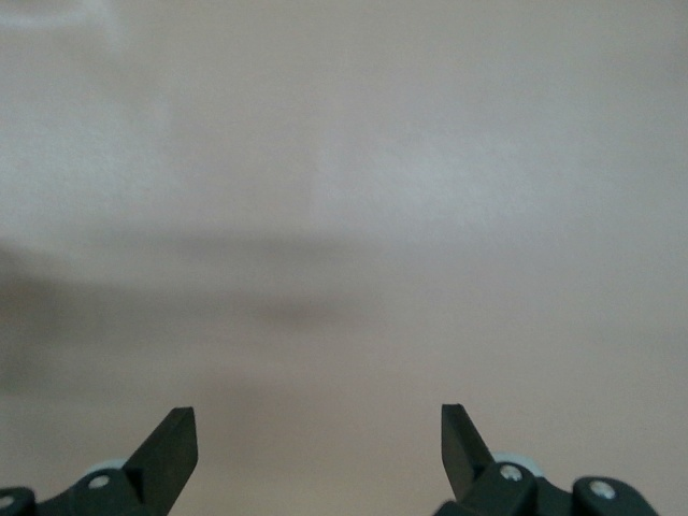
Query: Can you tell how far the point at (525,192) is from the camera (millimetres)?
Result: The depth is 537 millimetres.
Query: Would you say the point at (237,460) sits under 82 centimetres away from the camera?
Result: Yes.
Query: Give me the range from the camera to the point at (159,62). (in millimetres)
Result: That's 546 millimetres.
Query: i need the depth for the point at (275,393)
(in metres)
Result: I'd say 0.591 metres.
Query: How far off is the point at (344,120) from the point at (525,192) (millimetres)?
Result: Looks like 252 millimetres.
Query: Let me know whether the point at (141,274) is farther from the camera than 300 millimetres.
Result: Yes.
